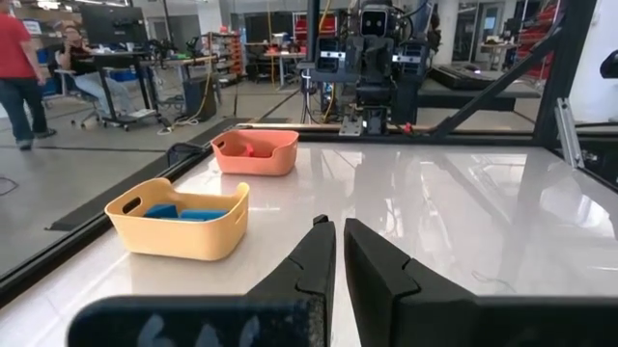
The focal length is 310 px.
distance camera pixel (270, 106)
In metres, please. 3.324
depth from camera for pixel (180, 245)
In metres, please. 0.306
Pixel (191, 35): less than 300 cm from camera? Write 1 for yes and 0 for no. 0
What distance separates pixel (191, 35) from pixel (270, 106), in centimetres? 139.2
